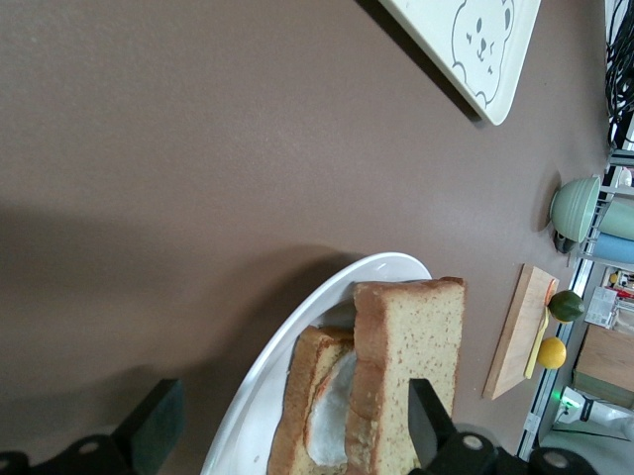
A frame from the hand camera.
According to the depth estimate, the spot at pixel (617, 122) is 102.0 cm from the camera.
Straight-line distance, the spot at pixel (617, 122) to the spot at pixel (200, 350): 125.5 cm.
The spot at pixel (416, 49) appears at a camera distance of 25.1 cm.
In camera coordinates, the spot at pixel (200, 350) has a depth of 17.7 cm.
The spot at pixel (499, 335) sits 62.1 cm from the camera.
